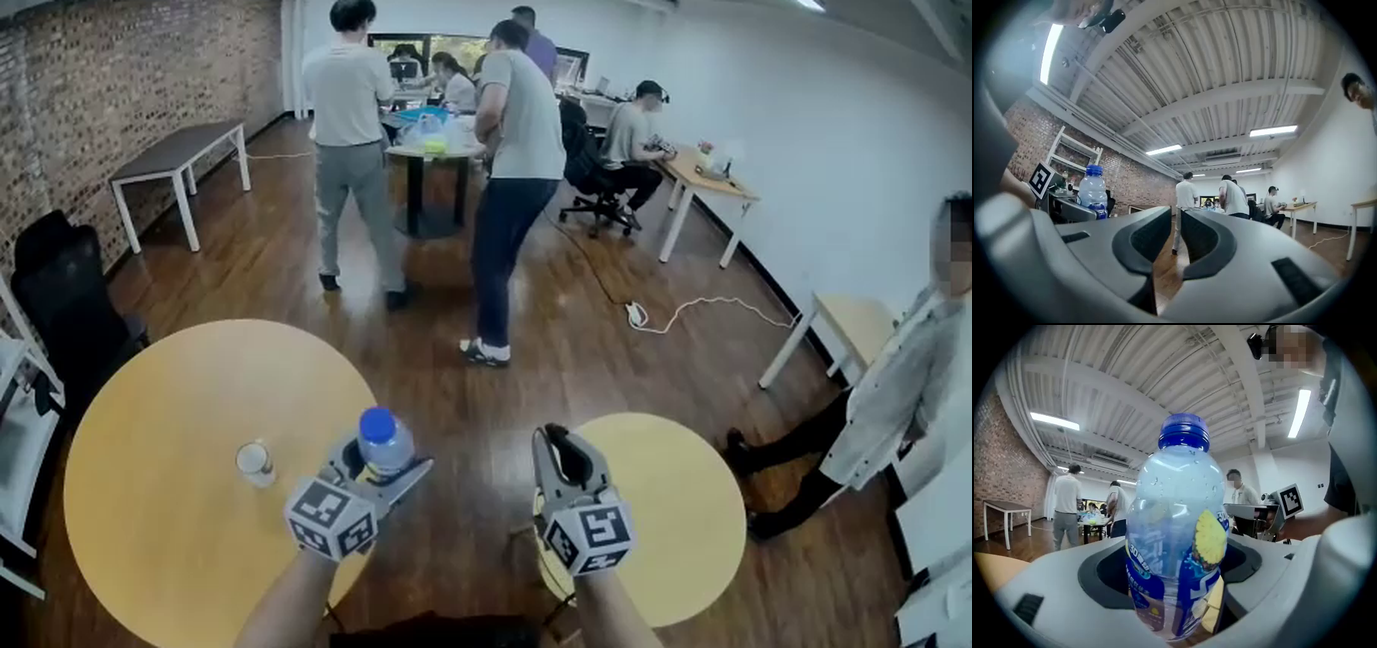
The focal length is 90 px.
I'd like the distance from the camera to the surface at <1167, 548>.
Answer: 0.04 m
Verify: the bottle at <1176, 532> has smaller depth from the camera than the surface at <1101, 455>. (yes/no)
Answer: Yes
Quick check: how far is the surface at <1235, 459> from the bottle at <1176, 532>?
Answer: 3.27 m
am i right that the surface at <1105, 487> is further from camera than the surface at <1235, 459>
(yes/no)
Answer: Yes
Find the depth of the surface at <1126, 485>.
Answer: 4.88 m
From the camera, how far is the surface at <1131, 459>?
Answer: 3.46 m
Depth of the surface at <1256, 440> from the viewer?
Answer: 2.09 m
